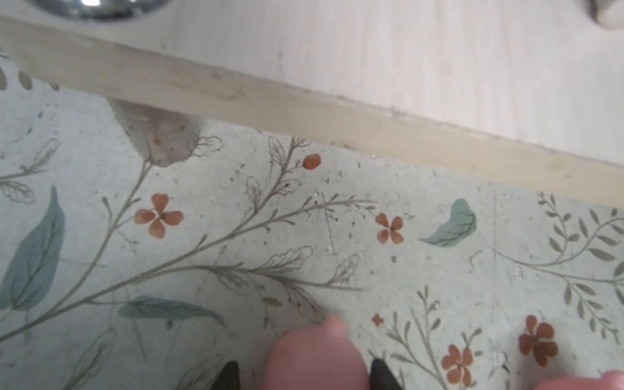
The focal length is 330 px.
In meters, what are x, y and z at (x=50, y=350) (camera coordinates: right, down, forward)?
(-0.074, 0.041, 0.091)

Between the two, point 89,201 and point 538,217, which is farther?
point 538,217

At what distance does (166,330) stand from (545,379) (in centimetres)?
13.4

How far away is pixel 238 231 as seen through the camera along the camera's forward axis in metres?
0.11

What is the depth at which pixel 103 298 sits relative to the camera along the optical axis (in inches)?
3.85

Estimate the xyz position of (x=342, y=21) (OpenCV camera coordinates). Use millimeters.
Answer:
(6, -33, 67)

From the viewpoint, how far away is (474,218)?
0.450ft

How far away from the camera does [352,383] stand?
86 millimetres

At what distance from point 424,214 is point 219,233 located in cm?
8.0

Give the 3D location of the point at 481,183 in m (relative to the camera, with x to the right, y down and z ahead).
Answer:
(0.073, -0.005, 0.143)

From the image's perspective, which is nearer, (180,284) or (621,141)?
(621,141)

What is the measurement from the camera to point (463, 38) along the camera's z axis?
0.240 feet

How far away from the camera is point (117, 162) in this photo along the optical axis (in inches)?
4.37

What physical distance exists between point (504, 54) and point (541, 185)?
1.19 inches

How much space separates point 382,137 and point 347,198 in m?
0.06

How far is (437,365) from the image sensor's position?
0.12m

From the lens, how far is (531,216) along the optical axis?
0.472 ft

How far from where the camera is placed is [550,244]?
0.465ft

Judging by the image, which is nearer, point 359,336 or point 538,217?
point 359,336

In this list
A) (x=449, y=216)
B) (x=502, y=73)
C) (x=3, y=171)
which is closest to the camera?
(x=502, y=73)

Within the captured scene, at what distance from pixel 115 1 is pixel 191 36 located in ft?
0.04

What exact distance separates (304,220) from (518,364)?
92 mm

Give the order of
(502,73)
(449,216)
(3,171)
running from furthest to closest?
(449,216), (3,171), (502,73)
